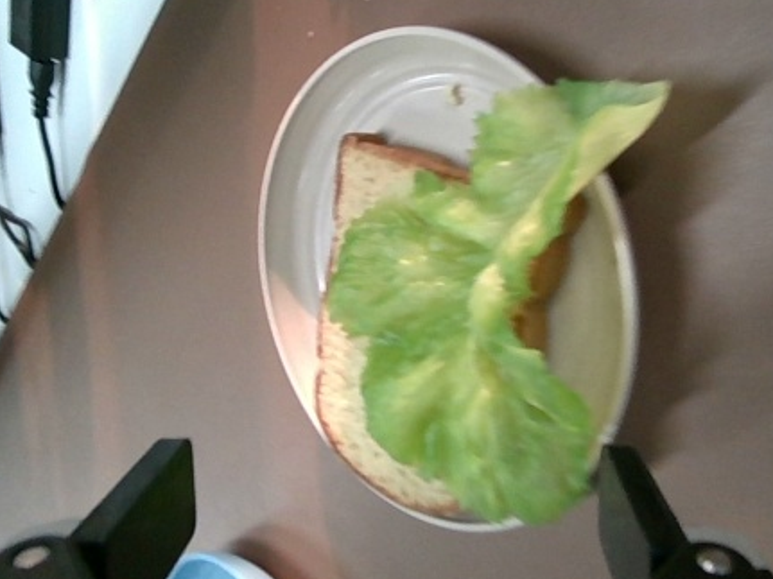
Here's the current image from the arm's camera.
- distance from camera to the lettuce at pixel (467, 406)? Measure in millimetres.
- roughly 237 mm
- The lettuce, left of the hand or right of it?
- right
